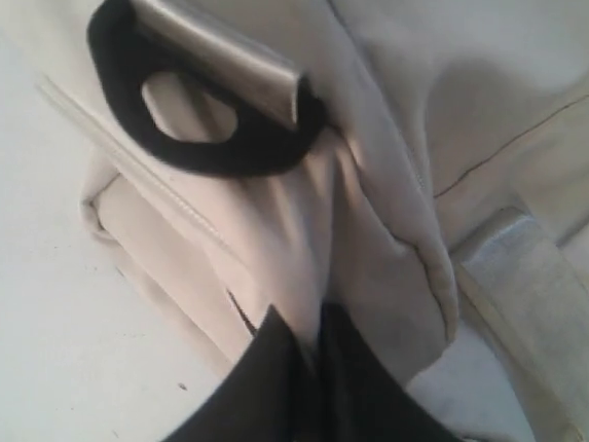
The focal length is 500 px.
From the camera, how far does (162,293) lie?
0.284 m

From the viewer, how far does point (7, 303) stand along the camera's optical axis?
281 millimetres

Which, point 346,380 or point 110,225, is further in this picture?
point 110,225

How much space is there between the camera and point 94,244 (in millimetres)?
292

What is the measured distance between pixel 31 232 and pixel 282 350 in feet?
0.805

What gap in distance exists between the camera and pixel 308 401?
0.103m

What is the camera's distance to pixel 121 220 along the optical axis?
28.4 cm

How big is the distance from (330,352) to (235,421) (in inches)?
1.05

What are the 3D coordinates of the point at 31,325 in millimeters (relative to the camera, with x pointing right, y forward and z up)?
(-143, 280, -56)

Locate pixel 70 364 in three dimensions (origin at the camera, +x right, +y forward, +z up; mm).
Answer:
(-121, 279, -77)

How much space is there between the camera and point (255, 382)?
83 millimetres

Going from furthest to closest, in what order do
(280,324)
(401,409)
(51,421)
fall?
(51,421) > (280,324) > (401,409)

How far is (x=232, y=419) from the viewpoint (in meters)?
0.073

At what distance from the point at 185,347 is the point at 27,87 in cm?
18.0

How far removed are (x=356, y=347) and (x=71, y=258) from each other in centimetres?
23.9

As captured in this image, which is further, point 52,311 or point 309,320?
point 52,311

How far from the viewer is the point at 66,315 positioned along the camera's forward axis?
284mm

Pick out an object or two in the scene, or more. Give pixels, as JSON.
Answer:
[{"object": "dark ring", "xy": [220, 152]}]
